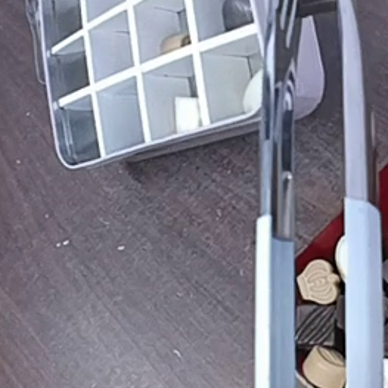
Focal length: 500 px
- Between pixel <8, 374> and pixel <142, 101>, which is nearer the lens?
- Pixel <142, 101>
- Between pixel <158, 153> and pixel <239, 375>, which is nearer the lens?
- Pixel <239, 375>
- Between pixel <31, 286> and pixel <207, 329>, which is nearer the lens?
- Pixel <207, 329>
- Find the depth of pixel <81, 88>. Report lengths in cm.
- 33.0 cm
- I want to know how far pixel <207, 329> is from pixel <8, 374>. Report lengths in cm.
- 16.8 cm
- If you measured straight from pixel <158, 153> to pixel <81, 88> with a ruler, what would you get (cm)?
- 6.9 cm
